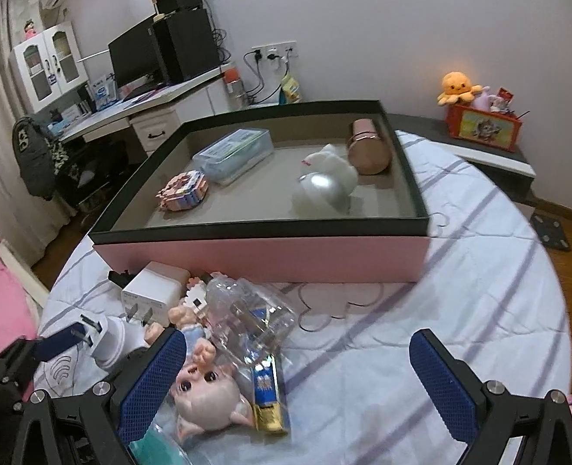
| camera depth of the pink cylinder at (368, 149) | 251 millimetres |
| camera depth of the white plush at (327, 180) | 200 millimetres |
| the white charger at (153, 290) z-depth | 171 millimetres |
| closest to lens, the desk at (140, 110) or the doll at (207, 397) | the doll |
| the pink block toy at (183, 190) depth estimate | 270 millimetres |
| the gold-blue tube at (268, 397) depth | 124 millimetres |
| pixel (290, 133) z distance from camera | 345 millimetres |
